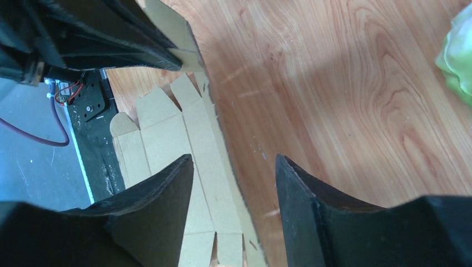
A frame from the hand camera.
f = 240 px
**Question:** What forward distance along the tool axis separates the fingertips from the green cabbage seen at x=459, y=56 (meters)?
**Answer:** around 0.072 m

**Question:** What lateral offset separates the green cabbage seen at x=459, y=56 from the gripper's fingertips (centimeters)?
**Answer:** right by 17.0 cm

